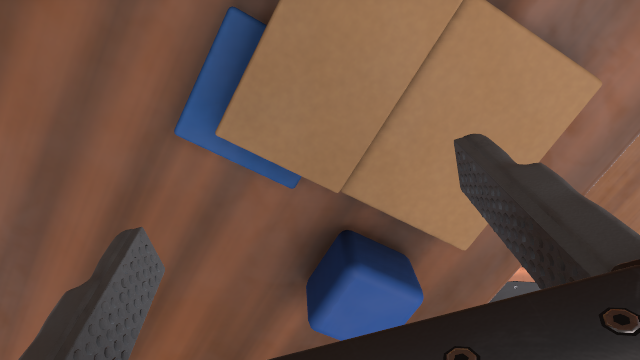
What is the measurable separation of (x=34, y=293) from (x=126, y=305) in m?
0.241

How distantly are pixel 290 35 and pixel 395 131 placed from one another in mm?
79

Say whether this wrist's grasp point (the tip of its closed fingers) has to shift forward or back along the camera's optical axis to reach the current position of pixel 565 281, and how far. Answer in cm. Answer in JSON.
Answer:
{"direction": "back", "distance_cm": 6.2}

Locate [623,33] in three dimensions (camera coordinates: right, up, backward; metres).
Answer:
(0.183, 0.088, -0.259)

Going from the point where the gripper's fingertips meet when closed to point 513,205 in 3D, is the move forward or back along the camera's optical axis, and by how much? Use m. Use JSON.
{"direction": "back", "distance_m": 0.046}

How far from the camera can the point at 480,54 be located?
23.0cm

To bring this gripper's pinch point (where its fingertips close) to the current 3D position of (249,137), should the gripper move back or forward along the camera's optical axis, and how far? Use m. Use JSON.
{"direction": "forward", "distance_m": 0.085}

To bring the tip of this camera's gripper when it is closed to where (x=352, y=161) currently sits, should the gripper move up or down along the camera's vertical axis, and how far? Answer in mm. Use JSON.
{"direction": "up", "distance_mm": 20}

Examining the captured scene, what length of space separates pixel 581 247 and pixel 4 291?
363mm

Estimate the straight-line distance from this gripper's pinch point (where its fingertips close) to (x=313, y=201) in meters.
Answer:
0.142

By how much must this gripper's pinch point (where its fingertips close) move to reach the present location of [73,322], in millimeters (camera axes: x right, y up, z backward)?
(-57, -27, 43)

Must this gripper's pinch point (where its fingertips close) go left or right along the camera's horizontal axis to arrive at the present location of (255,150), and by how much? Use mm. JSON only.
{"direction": "left", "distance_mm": 30}

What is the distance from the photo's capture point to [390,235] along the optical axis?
31.1 cm

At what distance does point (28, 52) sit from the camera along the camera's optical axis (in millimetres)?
241

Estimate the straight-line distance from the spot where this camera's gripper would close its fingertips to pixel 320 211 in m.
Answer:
0.146

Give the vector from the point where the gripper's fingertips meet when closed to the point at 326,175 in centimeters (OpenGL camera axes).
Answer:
(1.0, 1.2, -9.9)

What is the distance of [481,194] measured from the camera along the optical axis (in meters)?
0.130

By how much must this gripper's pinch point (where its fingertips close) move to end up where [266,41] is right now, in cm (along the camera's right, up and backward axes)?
(-2.1, 7.9, -6.4)

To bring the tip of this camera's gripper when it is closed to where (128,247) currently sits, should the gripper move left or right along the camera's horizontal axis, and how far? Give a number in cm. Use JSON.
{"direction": "left", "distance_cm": 5.6}

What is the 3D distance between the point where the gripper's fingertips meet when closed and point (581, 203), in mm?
86
